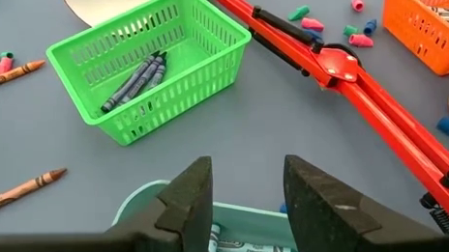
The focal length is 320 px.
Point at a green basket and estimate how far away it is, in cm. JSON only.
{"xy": [176, 25], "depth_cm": 33.9}
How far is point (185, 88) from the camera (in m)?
0.265
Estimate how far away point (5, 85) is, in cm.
34.0
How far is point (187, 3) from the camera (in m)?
0.325
